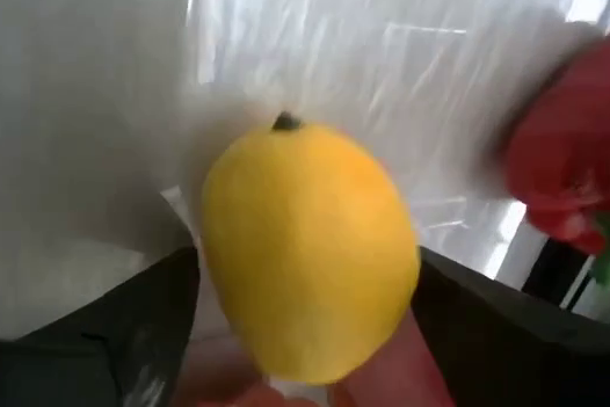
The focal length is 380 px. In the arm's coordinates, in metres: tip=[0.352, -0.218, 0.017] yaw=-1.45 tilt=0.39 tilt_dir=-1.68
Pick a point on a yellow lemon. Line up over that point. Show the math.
Yellow lemon: pixel (310, 245)
Going straight down, the gripper lands at: (301, 265)
Gap right in the picture ≈ -0.012 m (measured in the arm's xy plane; from this camera angle, the point appears right of the landing spot)
Gap up in the picture ≈ 0.025 m
Picture right, in the arm's axes = (cos(yaw), sin(yaw)) = (cos(-1.45), sin(-1.45)) = (0.121, -0.993)
Picture up, in the arm's axes = (-sin(yaw), cos(yaw)) = (0.993, 0.121)
Move = gap right · picture right + gap up · picture up = -0.012 · (0.121, -0.993) + 0.025 · (0.993, 0.121) = (0.023, 0.015) m
Goal = tip + move = (0.352, -0.218) + (0.023, 0.015) = (0.375, -0.203) m
Distance to move = √(0.023² + 0.015²) = 0.027 m
Lined up already (within 0.02 m)? 0.027 ≥ 0.02, so no
